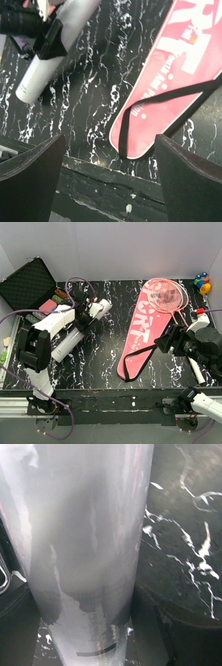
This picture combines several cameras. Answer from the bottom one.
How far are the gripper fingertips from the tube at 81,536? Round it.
9 centimetres
